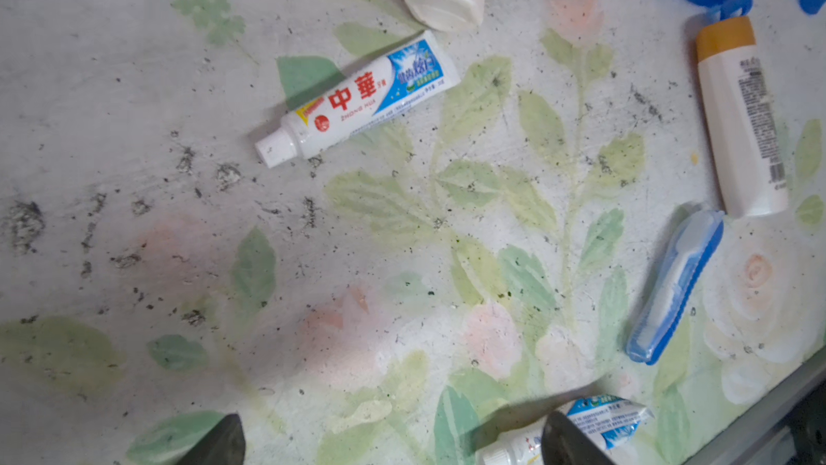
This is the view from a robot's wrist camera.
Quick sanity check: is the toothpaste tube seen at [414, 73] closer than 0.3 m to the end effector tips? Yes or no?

Yes

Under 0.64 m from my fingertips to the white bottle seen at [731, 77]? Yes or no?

Yes

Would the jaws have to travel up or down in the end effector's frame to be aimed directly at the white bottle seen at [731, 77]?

Up

